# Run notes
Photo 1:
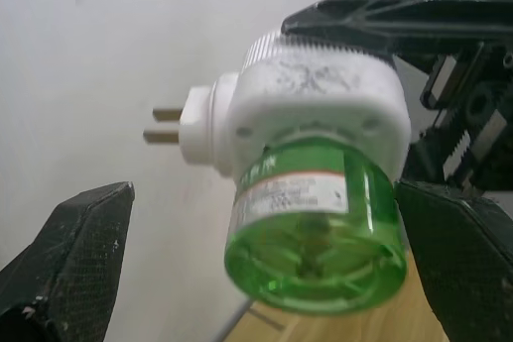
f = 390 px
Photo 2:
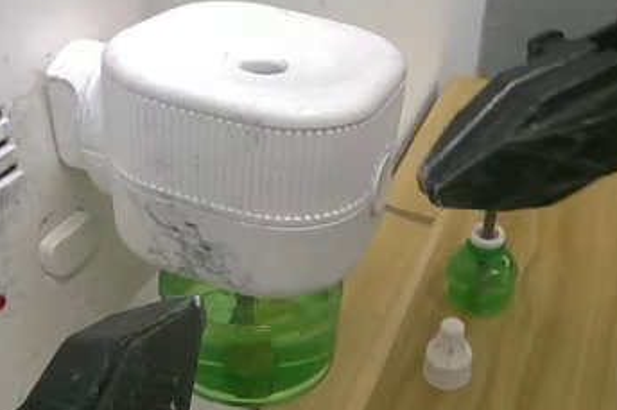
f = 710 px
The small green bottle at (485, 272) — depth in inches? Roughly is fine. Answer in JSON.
{"value_in": 17}
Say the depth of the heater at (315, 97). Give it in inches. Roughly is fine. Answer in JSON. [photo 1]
{"value_in": 4}
